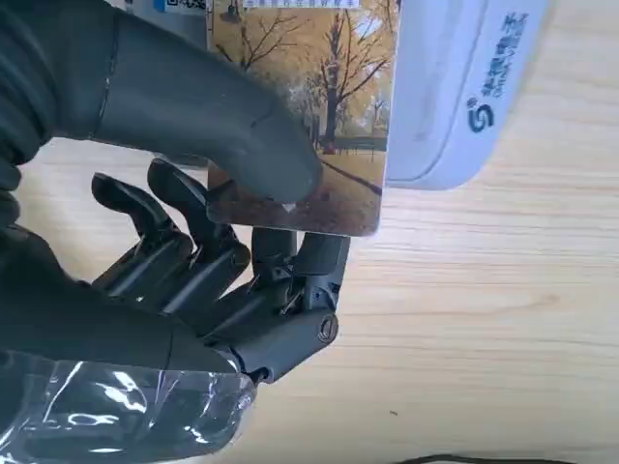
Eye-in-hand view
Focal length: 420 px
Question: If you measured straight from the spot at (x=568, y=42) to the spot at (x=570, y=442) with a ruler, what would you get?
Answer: 11.9 inches

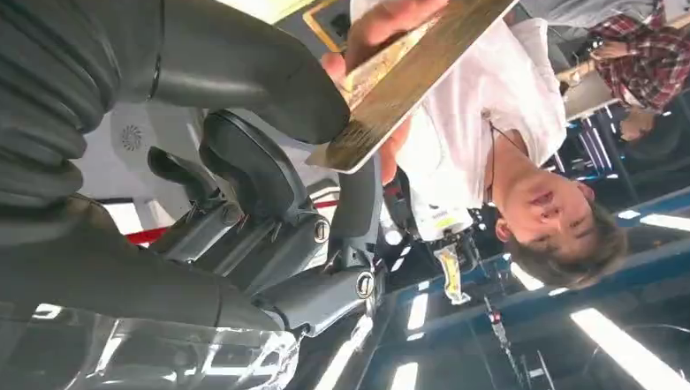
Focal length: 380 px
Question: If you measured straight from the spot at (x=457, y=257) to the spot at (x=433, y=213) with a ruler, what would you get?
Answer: 11.6 inches

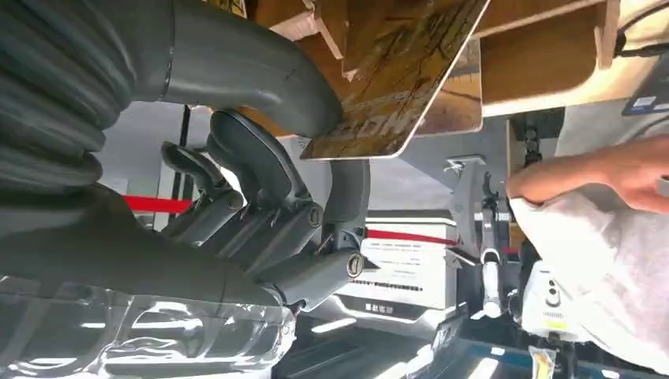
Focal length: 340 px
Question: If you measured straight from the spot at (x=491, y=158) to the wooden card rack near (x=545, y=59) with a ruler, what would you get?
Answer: 128.1 inches

